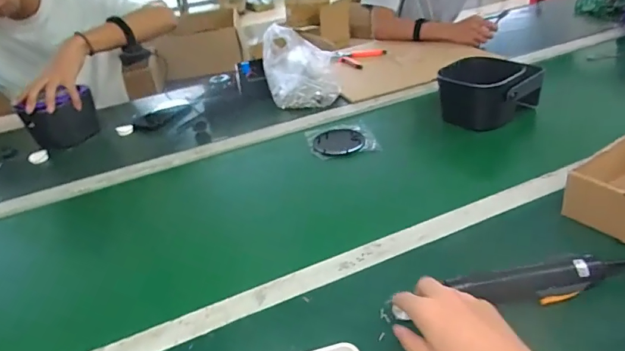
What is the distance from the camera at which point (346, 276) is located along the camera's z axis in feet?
1.77

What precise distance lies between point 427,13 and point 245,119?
32.31 inches

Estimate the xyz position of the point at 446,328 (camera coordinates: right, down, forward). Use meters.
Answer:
(0.113, 0.129, 0.356)

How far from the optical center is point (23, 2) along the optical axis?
3.622 feet

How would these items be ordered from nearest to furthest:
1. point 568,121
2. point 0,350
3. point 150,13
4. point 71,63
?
point 0,350 < point 71,63 < point 150,13 < point 568,121

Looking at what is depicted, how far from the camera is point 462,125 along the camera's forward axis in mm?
862

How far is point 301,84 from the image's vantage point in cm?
101.6

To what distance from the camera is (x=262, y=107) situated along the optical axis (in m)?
1.01

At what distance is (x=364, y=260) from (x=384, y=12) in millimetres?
1033

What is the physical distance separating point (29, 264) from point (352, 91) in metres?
0.79

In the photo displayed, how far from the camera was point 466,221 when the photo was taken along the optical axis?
59.4cm

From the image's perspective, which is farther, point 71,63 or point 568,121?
point 568,121

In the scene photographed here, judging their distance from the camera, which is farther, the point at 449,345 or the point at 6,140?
the point at 6,140

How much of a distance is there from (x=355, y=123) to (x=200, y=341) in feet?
1.83

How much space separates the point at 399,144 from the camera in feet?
2.84

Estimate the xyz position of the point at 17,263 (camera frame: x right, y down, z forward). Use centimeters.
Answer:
(-57.1, 17.1, 81.7)

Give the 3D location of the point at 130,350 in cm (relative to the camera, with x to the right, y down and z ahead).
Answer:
(-21.0, 20.3, 48.8)

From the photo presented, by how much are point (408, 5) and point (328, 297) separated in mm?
1202

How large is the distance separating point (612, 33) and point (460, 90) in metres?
0.69

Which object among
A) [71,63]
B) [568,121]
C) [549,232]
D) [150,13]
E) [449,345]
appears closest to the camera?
[449,345]

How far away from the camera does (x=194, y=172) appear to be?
2.835ft

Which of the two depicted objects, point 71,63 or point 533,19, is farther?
point 533,19

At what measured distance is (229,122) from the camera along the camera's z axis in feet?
3.33
